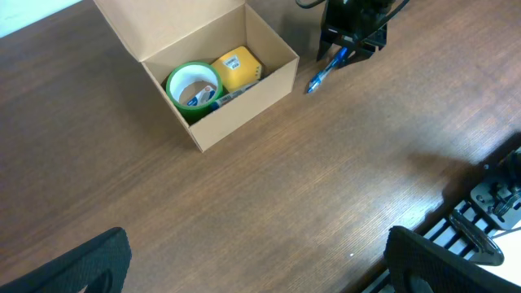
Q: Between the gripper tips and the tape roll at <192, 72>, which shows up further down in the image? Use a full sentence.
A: The gripper tips are further down in the image.
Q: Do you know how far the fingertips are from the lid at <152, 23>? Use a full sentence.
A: The straight-line distance between the gripper tips and the lid at <152, 23> is 0.399 metres.
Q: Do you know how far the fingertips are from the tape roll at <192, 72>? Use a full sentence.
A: The straight-line distance between the gripper tips and the tape roll at <192, 72> is 0.410 metres.
